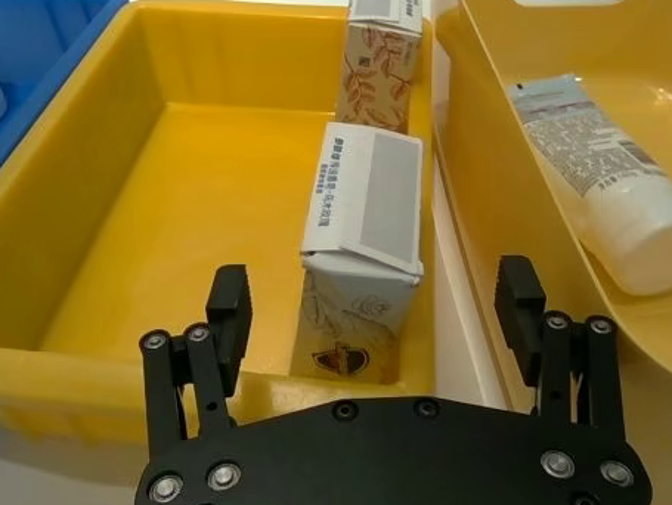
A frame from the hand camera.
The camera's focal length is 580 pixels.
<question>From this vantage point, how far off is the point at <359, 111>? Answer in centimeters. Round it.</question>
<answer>29</answer>
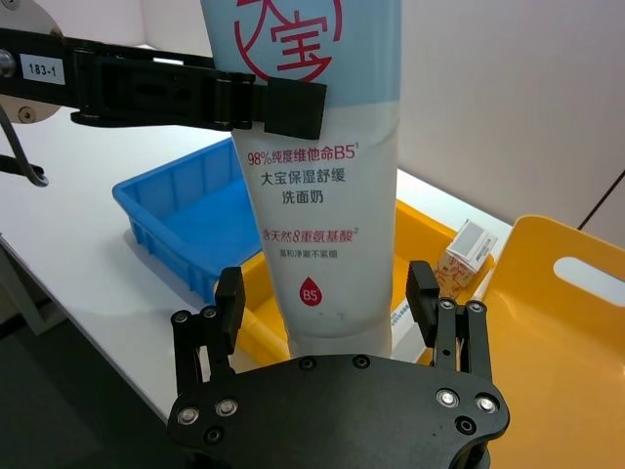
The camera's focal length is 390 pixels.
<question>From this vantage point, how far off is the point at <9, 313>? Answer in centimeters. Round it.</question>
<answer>98</answer>
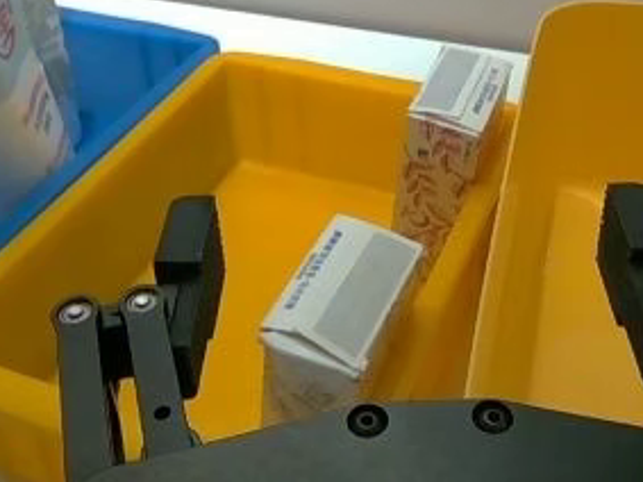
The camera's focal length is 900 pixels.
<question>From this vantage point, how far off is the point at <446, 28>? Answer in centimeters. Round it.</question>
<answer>62</answer>
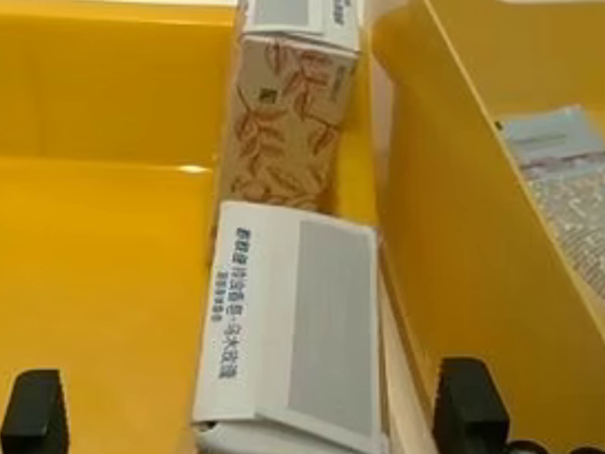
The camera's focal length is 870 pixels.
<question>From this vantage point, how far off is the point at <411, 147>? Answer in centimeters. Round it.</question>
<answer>27</answer>
